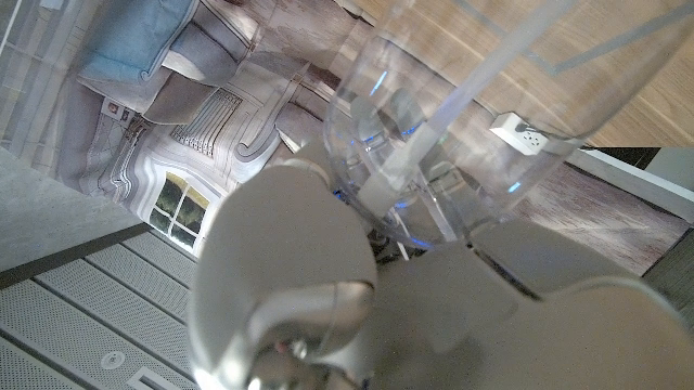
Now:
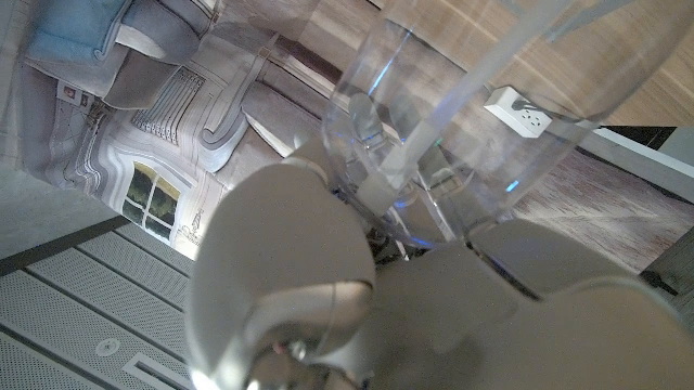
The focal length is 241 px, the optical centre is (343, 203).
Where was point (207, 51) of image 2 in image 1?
[244, 75]
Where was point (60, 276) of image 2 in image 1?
[67, 287]
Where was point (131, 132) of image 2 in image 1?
[170, 145]
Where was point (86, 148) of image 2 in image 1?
[123, 159]
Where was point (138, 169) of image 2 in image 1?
[169, 179]
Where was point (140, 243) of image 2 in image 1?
[146, 256]
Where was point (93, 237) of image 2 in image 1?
[103, 248]
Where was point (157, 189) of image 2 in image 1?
[187, 198]
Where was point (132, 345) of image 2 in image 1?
[137, 358]
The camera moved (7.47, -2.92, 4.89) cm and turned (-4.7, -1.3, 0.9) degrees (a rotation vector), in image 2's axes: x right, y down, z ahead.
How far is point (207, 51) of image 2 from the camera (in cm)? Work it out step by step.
Match in image 1: (244, 75)
Lens distortion: small, but non-square pixels can throw off triangulation
Depth ≈ 62.3 cm
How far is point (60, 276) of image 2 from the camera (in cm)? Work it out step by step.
Match in image 1: (67, 287)
Lens distortion: small
Corrected for the turn = (67, 287) rotated by (4.7, 1.3, -0.9) degrees = (87, 268)
Parallax in x = 87 - 60 = 27 px
Pixels from centre = 87 - 343 = -256 px
Depth = (focal length * move right - pixels from centre * move ahead) / parallax = (241 * 7.47 - (-256) * 4.89) / 27 = (1800.27 - (-1251.84)) / 27 = 3052.11 / 27 = 113.0 cm
